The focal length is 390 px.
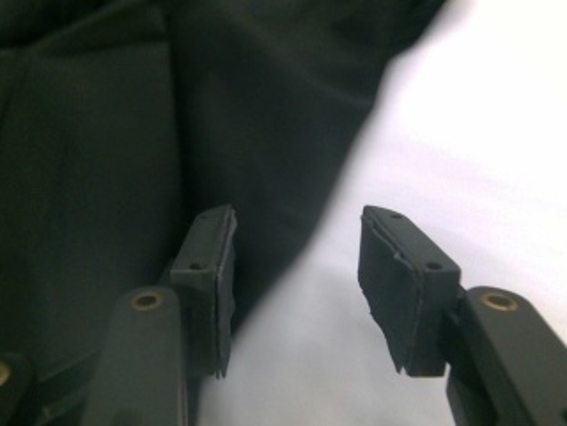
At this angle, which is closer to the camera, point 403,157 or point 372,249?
point 372,249

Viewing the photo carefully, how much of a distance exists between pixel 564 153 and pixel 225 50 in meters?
0.154

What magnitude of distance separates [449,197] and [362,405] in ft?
0.286

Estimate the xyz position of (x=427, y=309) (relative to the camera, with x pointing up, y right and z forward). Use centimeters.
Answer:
(-1.8, 2.6, 7.2)

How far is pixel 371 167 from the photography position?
16.6cm

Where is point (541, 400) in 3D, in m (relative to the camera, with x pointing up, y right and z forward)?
(-0.023, 0.031, 0.048)

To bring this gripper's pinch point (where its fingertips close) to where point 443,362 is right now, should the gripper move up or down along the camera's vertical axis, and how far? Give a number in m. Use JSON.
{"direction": "down", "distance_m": 0.022}

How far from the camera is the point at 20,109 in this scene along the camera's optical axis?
0.500ft

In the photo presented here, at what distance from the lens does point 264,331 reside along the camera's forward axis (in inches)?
4.93

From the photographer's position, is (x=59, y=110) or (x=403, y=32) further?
(x=403, y=32)

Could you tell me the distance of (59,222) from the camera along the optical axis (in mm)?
131

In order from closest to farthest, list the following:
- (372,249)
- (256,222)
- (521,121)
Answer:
(372,249), (256,222), (521,121)

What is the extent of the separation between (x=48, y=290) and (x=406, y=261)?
106 millimetres

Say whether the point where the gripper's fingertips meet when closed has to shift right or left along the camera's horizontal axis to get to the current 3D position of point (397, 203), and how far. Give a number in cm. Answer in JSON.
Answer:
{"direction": "right", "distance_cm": 4.3}

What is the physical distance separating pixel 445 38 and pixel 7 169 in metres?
0.218

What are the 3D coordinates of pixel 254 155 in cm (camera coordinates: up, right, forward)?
(2.4, -1.2, 15.7)

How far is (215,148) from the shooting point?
15.9 centimetres

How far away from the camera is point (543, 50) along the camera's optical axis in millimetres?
206

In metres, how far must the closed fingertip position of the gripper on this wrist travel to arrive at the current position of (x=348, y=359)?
0.048

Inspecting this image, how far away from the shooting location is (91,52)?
165 mm

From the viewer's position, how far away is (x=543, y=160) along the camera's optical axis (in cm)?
16.9

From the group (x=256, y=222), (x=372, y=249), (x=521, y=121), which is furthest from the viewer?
(x=521, y=121)

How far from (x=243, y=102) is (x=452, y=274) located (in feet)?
0.400

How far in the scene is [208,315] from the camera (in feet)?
0.236

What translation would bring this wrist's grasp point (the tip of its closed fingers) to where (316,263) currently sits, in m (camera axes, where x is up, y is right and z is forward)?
(-0.011, 0.008, 0.023)

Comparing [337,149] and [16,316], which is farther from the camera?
[337,149]

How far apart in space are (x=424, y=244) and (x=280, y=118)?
10.0 centimetres
